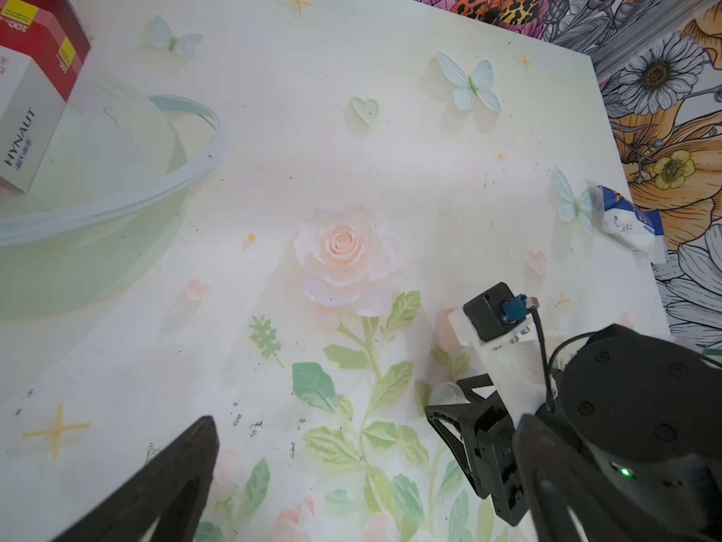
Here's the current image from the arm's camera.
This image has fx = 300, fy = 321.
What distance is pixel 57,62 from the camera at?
~0.226m
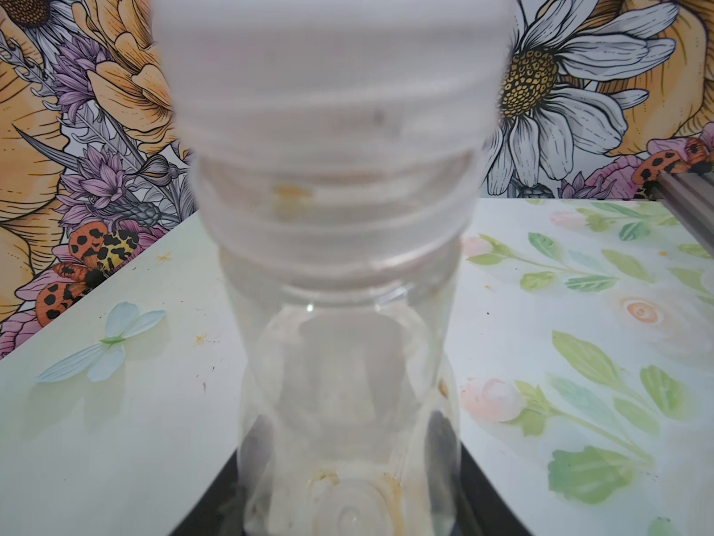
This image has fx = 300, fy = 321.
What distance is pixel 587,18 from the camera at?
~0.363m
